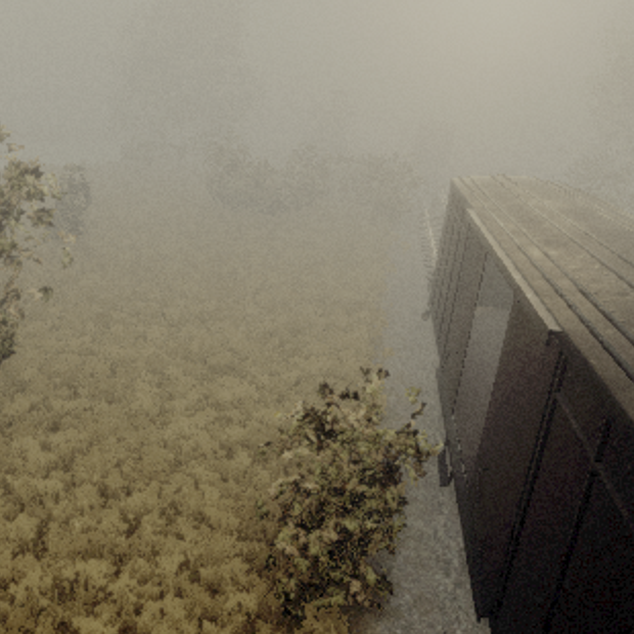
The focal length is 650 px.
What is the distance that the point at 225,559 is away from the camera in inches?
408

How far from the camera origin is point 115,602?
31.4 ft

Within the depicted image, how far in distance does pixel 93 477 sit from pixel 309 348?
877 centimetres

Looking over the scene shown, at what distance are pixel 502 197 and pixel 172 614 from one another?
10873 mm

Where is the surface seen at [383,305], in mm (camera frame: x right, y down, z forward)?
(2241, -399, 24447)

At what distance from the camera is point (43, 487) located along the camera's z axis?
1119cm

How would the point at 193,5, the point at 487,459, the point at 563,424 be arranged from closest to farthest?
the point at 563,424 < the point at 487,459 < the point at 193,5

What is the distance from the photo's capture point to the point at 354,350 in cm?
1965

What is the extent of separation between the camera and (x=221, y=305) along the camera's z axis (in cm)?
2177

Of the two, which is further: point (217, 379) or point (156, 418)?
point (217, 379)

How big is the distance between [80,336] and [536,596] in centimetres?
1537

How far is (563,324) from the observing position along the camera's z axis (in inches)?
275

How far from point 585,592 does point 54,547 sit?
7625mm

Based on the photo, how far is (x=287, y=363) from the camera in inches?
747

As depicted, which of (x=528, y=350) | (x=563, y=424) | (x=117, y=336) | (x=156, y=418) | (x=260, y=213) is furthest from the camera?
(x=260, y=213)

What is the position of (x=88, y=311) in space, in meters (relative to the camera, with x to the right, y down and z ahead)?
(-7.35, -0.16, 20.09)

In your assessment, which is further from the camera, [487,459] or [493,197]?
[493,197]

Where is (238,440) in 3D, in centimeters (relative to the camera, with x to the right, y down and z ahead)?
(-177, 270, 1415)

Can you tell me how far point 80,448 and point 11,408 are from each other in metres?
1.94

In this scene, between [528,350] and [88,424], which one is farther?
[88,424]

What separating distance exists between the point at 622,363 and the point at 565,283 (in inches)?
104
